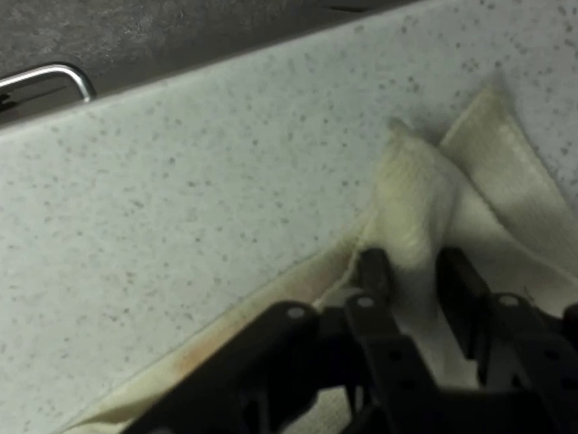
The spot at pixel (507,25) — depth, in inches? That's 5.5 in.
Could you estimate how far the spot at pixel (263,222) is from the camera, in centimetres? About 16.7 cm from the camera.
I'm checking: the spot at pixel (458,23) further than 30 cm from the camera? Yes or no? no
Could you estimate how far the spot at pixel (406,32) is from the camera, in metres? Its depth is about 0.142 m.
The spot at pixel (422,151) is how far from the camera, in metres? I'd say 0.148 m.
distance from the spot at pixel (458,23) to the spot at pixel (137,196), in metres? About 0.116 m, straight-line.
